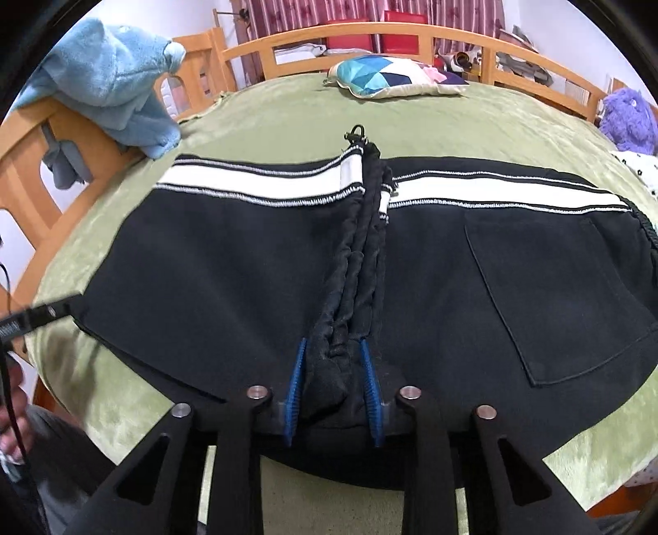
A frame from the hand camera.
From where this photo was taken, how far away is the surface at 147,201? 23.3 centimetres
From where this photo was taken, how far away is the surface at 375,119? 38.4 centimetres
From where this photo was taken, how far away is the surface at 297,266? 16.5 centimetres
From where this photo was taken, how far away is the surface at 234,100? 73.3 centimetres
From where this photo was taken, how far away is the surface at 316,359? 10.6 centimetres
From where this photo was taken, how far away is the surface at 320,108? 46.7 centimetres
